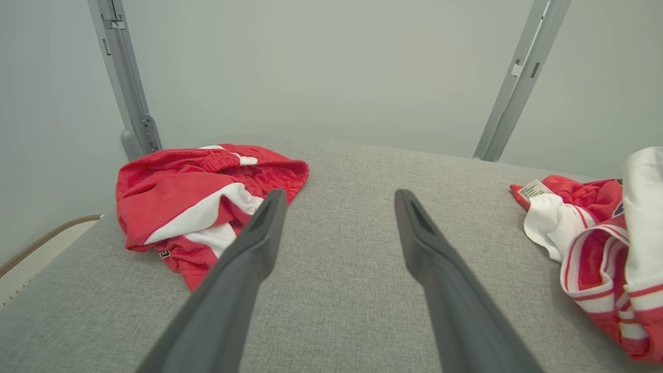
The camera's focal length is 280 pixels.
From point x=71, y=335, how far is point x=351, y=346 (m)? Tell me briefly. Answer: The actual distance between point x=71, y=335 and point x=351, y=346 is close to 0.200 metres.
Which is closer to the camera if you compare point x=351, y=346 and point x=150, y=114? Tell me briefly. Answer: Of point x=351, y=346 and point x=150, y=114, nearest the camera position is point x=351, y=346.
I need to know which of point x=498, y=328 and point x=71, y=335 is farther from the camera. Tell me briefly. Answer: Between point x=498, y=328 and point x=71, y=335, the object deeper in the scene is point x=71, y=335.
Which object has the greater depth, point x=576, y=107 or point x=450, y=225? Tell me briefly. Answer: Out of point x=576, y=107 and point x=450, y=225, the one further from the camera is point x=576, y=107.
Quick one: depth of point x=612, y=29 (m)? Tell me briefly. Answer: The camera is separated from point x=612, y=29 by 0.556 metres.
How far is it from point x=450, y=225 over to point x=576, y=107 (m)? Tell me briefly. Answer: distance from point x=450, y=225 to point x=576, y=107 is roughly 0.635 metres
